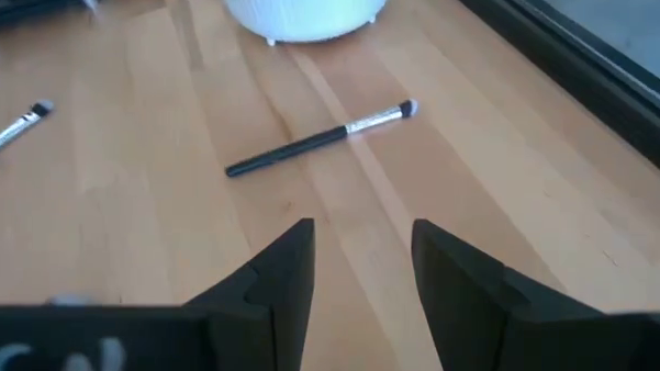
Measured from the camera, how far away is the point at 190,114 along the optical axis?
10.88 inches

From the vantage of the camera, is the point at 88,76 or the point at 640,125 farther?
the point at 88,76

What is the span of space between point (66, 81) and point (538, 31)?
388mm

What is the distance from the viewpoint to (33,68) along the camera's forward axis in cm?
31.8

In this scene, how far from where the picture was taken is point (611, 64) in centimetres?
24.7

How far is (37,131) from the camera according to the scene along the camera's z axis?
274mm

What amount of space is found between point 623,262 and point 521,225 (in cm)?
5.4

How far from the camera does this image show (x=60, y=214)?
0.756 feet

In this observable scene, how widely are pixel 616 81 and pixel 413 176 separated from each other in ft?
0.506

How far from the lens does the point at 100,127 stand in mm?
273

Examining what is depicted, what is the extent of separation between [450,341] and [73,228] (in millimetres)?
238

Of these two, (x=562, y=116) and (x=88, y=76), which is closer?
(x=562, y=116)

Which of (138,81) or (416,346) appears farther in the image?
(138,81)

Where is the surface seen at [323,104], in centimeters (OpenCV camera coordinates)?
(-0.5, -6.1, 27.4)

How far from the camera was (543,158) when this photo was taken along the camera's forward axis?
0.777 feet

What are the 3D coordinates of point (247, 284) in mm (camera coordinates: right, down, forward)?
(-15, 19, 67)

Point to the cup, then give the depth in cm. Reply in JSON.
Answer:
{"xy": [303, 13], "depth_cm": 27.9}

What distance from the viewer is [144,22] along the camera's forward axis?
1.148ft
